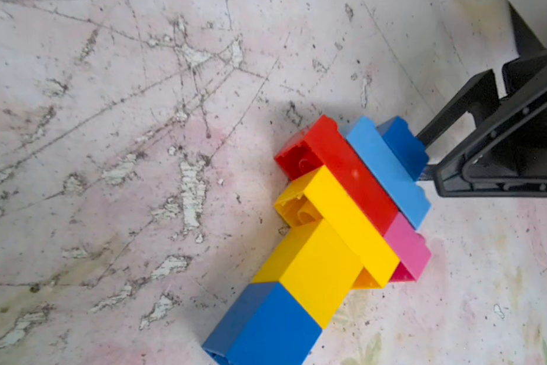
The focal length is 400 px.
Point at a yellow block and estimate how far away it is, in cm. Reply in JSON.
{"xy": [314, 264], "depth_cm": 18.7}
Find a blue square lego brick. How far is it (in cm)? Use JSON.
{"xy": [366, 139], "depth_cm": 20.8}
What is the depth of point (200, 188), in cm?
19.4
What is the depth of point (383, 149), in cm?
21.3
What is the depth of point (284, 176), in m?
0.222
